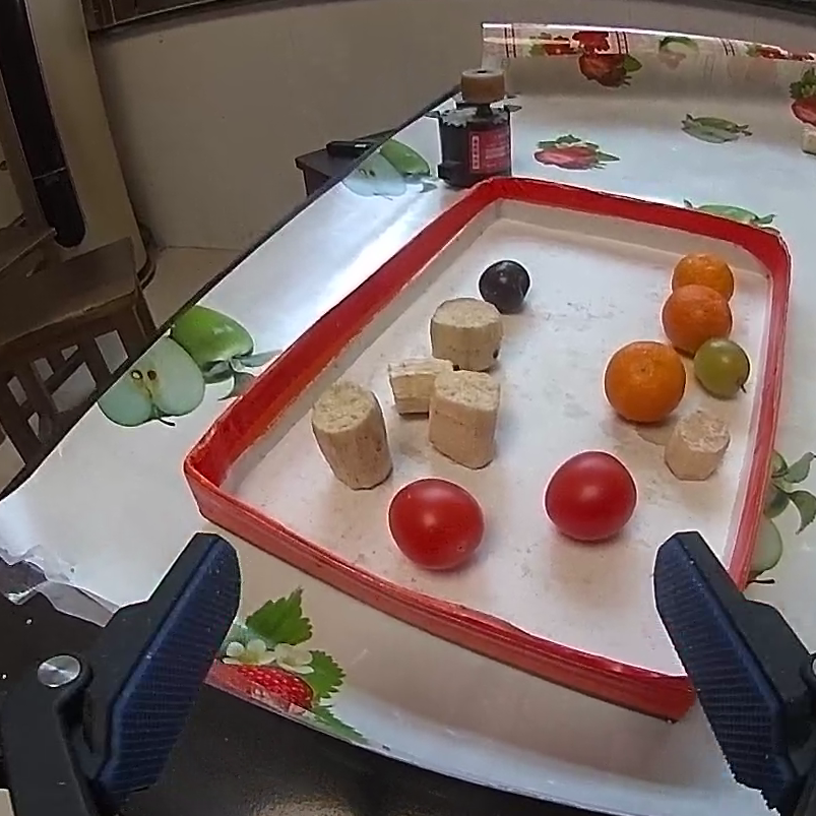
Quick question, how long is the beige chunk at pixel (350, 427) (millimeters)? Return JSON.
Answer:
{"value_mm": 43}
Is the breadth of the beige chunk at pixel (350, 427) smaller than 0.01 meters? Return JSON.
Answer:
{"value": false}
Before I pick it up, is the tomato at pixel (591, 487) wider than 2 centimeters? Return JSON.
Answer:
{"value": true}
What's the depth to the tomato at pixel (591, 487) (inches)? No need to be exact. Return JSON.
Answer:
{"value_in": 8}
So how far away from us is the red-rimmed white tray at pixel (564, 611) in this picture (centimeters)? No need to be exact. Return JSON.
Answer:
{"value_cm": 20}
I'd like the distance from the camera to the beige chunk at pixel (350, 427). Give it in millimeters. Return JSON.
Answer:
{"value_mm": 229}
